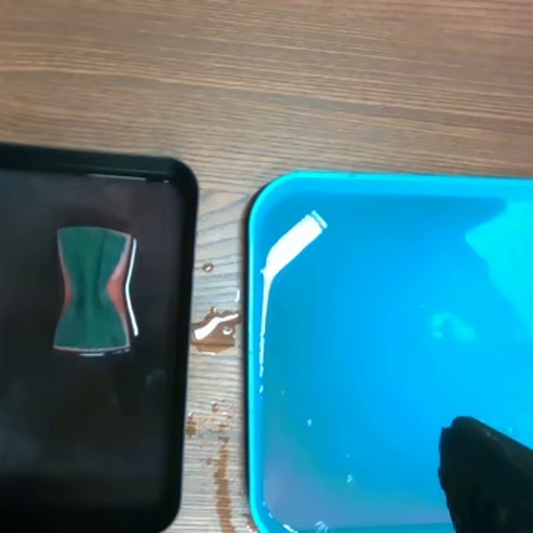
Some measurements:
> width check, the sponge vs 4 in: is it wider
No
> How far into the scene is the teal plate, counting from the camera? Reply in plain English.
16.3 in.
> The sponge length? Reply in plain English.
Around 3.7 in, longest side.
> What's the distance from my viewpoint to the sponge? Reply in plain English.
The sponge sits about 13.9 in away.
